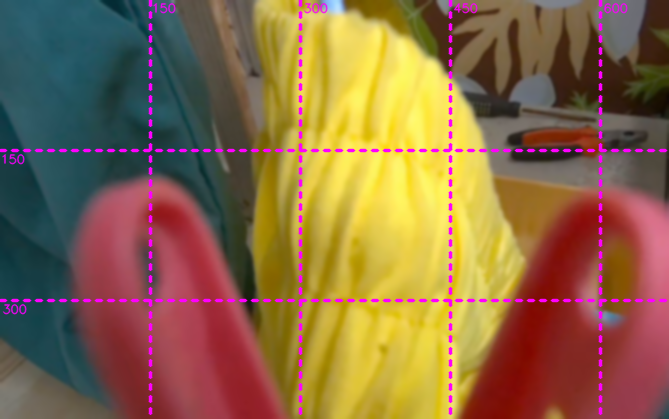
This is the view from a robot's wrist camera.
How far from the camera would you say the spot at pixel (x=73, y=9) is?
15.7 centimetres
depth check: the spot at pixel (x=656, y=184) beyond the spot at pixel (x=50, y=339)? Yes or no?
Yes
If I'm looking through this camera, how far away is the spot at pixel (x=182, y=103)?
19.3 centimetres
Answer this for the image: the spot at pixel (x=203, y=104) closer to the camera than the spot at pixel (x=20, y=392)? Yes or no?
Yes
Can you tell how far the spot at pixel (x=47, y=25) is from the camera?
15.7 centimetres
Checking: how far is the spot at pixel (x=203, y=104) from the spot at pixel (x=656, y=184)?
52.5 centimetres
